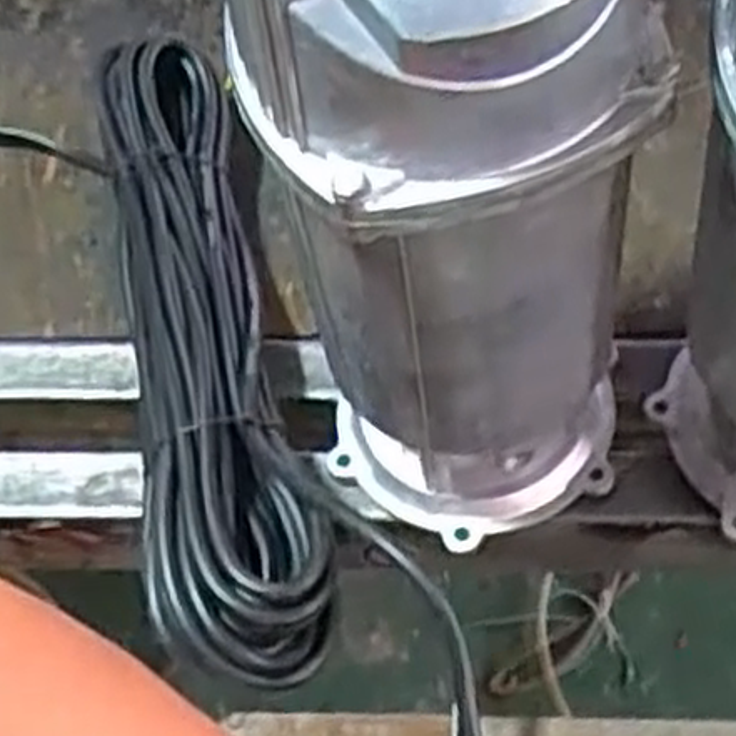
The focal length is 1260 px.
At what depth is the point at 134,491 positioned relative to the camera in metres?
0.60

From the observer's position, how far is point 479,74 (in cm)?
33.3

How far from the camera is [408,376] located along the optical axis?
462 millimetres

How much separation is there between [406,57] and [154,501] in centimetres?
27.1

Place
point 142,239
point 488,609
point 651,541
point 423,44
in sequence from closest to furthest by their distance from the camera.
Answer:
point 423,44 → point 651,541 → point 142,239 → point 488,609

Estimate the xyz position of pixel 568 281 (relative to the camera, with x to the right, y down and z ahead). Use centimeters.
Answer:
(6.8, -2.9, 42.1)

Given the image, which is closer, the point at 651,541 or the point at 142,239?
the point at 651,541

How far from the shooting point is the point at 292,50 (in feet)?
1.13

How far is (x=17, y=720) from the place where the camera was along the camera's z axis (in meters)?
0.27

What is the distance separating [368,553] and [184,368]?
0.12 meters

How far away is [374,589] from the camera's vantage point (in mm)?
1339

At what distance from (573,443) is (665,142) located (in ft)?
0.74

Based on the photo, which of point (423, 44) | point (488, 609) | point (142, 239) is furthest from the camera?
point (488, 609)

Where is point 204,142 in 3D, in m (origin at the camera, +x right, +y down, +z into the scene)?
(-0.084, -0.117, 0.660)

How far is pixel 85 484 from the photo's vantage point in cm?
59.7

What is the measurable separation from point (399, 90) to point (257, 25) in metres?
0.05

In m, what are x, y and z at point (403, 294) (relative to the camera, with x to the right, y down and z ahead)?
(0.012, -0.025, 0.419)

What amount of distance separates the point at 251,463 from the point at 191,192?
15.6cm

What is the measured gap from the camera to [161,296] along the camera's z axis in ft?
1.98

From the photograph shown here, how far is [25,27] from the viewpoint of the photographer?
79.8 cm

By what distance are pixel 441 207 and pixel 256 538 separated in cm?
22.4
